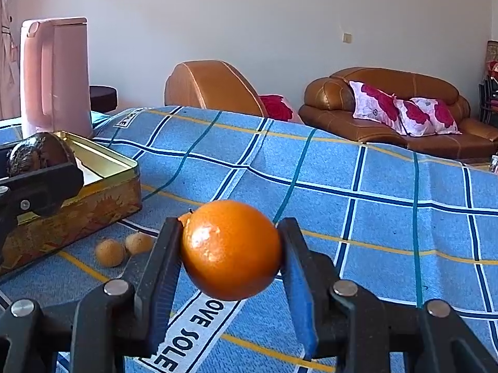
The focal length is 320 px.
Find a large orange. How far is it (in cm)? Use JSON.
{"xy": [230, 242], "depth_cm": 9.5}
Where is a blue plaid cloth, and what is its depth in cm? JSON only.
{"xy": [464, 244], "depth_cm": 26.2}
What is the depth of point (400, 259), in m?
0.262
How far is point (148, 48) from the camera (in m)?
2.437
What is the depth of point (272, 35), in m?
2.610
